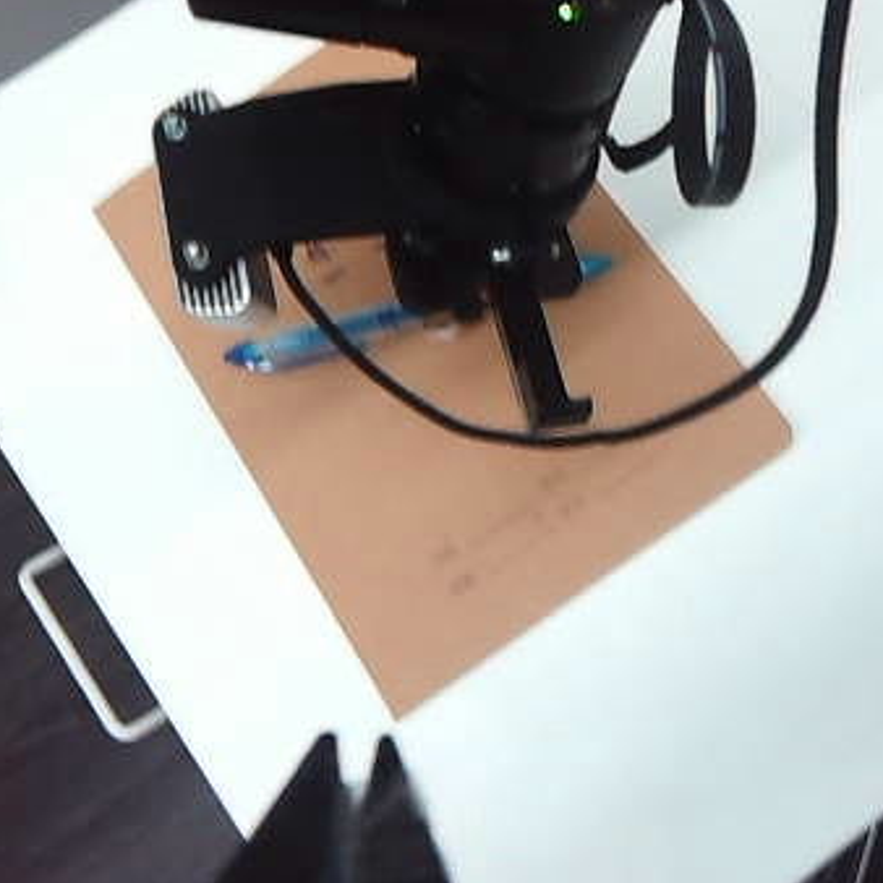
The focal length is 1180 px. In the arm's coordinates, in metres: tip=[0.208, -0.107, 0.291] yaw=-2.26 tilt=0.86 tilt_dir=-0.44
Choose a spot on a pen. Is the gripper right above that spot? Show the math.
Pen: at (291, 348)
Going straight down, the gripper lands at: (698, 722)
Offset right in the picture ≈ -0.153 m
Offset up in the picture ≈ 0.135 m
Picture right, in the arm's axes = (cos(yaw), sin(yaw)) = (cos(-2.26), sin(-2.26)) = (-0.636, -0.772)
Picture up, in the arm's axes = (-sin(yaw), cos(yaw)) = (0.772, -0.636)
Move = offset right × picture right + offset up × picture up = -0.153 × (-0.636, -0.772) + 0.135 × (0.772, -0.636) = (0.202, 0.032) m
Goal = tip + move = (0.208, -0.107) + (0.202, 0.032) = (0.410, -0.075) m
Distance to move = √(0.202² + 0.032²) = 0.205 m
Lined up (within 0.02 m)? 0.205 ≥ 0.02, so no
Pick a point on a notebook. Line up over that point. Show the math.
Notebook: at (497, 489)
Going straight down, the gripper lands at: (698, 722)
Offset right in the picture ≈ -0.071 m
Offset up in the picture ≈ 0.080 m
Picture right, in the arm's axes = (cos(yaw), sin(yaw)) = (cos(-2.26), sin(-2.26)) = (-0.636, -0.772)
Picture up, in the arm's axes = (-sin(yaw), cos(yaw)) = (0.772, -0.636)
Move = offset right × picture right + offset up × picture up = -0.071 × (-0.636, -0.772) + 0.080 × (0.772, -0.636) = (0.107, 0.004) m
Goal = tip + move = (0.208, -0.107) + (0.107, 0.004) = (0.315, -0.103) m
Distance to move = √(0.107² + 0.004²) = 0.107 m
Lined up before the move (within 0.02 m)? 0.107 ≥ 0.02, so no
